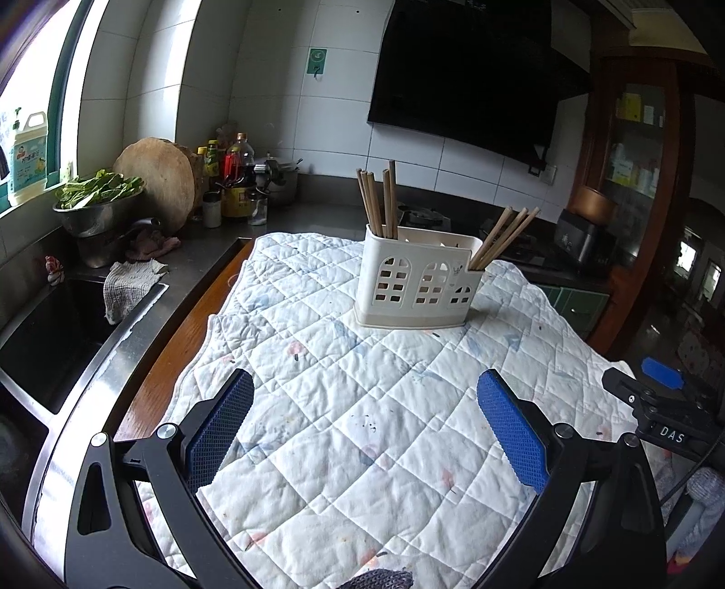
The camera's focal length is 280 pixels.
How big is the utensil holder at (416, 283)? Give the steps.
Actual size ≈ 16.1 cm
Opposite edges: (414, 328), (426, 229)
Size in the image = √((426 - 414)² + (328 - 229)²) = 100 px
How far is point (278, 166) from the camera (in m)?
0.92
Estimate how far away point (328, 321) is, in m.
0.43
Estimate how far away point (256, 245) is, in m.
0.65
